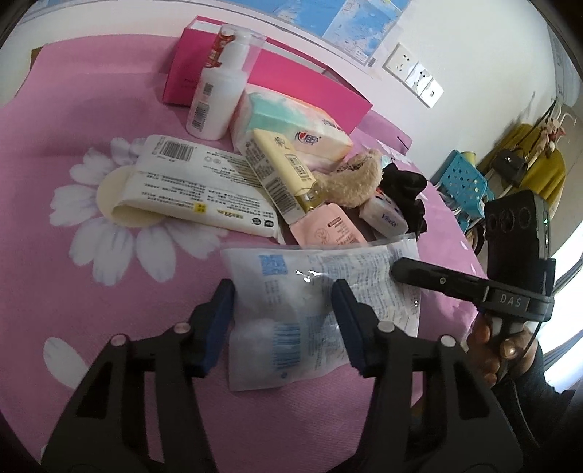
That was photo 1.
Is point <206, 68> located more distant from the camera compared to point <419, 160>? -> No
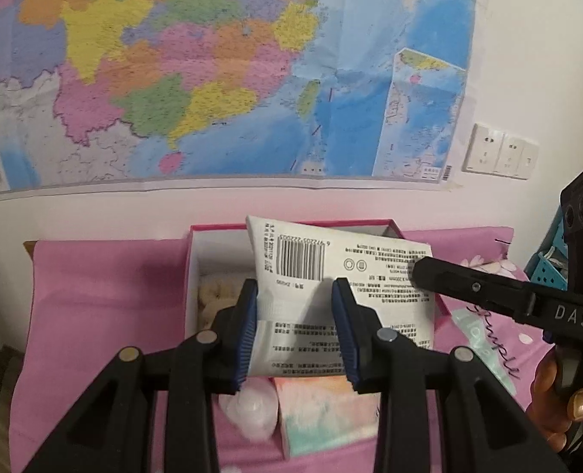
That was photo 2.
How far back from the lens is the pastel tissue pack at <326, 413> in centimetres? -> 19.7 centimeters
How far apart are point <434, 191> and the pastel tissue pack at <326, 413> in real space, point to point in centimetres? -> 36.8 centimeters
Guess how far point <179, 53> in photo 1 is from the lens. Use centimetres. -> 16.0 centimeters
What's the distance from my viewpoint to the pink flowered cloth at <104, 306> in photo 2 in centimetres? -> 31.4 centimeters
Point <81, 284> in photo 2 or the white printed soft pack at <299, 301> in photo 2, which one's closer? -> The white printed soft pack at <299, 301> in photo 2
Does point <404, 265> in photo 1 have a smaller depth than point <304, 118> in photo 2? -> Yes
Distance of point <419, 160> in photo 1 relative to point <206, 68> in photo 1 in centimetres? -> 83.2 centimeters
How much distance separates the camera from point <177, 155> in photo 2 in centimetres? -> 29.5 centimeters
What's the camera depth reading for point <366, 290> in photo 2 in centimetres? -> 12.2 centimeters
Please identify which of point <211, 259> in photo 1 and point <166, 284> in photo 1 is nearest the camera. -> Point <166, 284> in photo 1
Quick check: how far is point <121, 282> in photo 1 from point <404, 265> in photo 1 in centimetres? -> 17.9 centimeters
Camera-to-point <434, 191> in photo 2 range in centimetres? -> 39.1 centimeters
